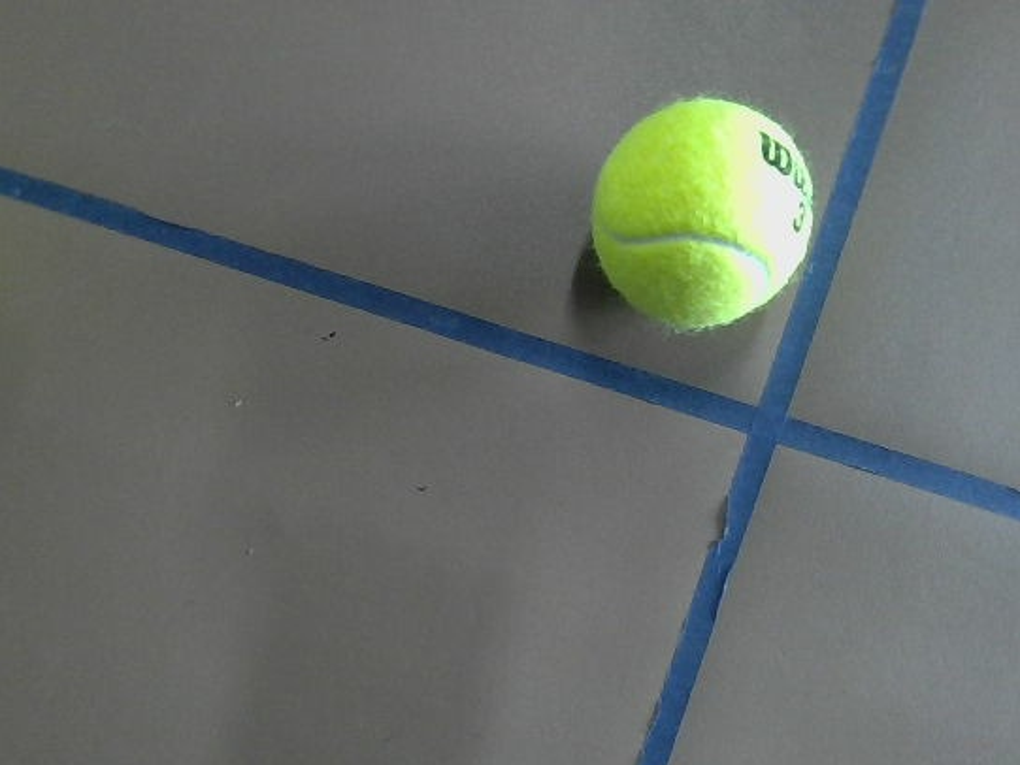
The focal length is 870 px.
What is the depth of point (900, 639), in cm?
30.7
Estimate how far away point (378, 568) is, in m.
0.319
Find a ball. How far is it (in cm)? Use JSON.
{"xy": [702, 217], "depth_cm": 24.8}
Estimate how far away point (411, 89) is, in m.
0.316
